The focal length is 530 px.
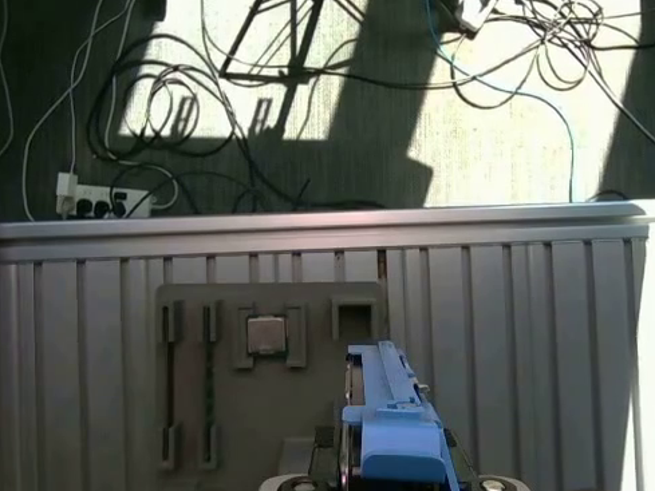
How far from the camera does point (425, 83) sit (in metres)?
1.365

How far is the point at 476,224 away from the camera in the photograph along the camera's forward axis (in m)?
0.501

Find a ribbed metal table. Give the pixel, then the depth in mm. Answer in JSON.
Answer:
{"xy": [528, 357], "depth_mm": 496}

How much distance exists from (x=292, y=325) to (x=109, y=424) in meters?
0.194

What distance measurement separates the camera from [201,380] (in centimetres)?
48.0

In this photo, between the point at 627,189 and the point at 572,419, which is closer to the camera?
the point at 572,419

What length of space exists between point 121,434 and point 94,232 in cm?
18.8

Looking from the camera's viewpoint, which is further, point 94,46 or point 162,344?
point 94,46

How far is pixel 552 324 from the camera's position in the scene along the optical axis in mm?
497

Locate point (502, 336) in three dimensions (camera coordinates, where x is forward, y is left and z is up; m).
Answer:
(0.497, -0.168, -0.087)

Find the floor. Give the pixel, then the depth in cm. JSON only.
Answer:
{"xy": [382, 129], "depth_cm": 136.1}

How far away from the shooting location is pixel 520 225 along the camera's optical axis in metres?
0.499

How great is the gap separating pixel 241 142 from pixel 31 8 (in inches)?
25.52

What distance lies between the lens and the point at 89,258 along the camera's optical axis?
50.4 cm

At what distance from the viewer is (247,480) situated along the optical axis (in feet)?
1.579

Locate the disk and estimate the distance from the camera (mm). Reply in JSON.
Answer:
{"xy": [389, 430], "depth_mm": 122}

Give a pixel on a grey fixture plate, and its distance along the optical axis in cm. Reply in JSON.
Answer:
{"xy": [261, 376], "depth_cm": 48.3}

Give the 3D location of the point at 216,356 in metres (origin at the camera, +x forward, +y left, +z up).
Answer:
(0.484, 0.100, -0.100)

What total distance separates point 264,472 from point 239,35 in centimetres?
116.7

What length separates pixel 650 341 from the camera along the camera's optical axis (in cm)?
49.6

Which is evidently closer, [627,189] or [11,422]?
[11,422]
